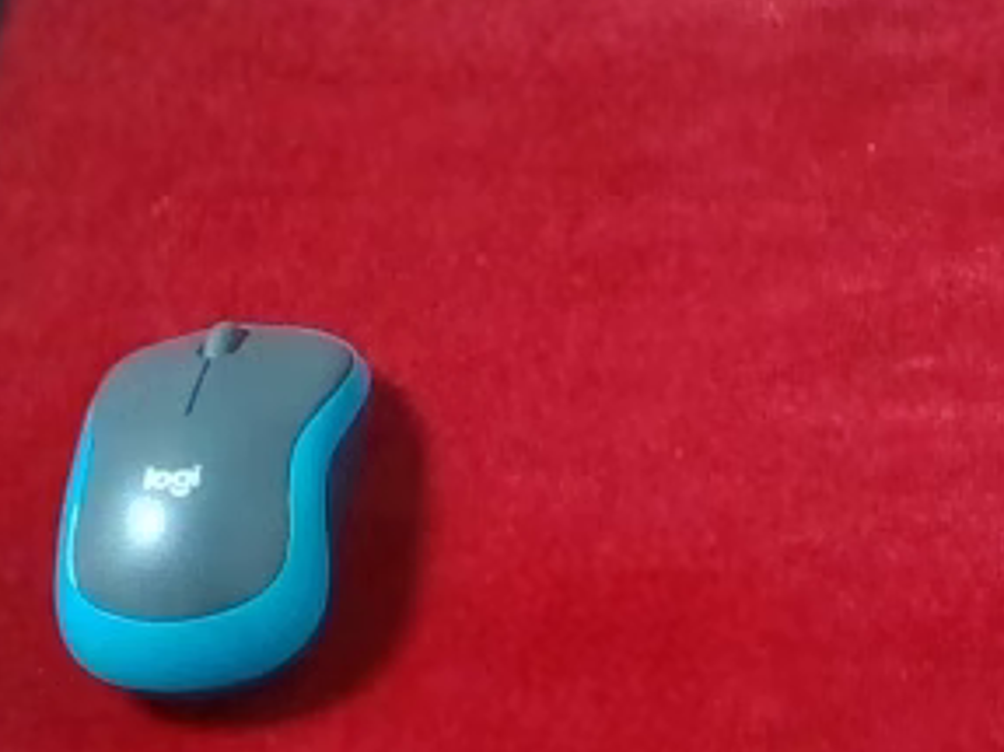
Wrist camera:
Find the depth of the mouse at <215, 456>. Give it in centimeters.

42.2 centimeters.

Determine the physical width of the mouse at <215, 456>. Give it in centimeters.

I'd say 5.5 centimeters.

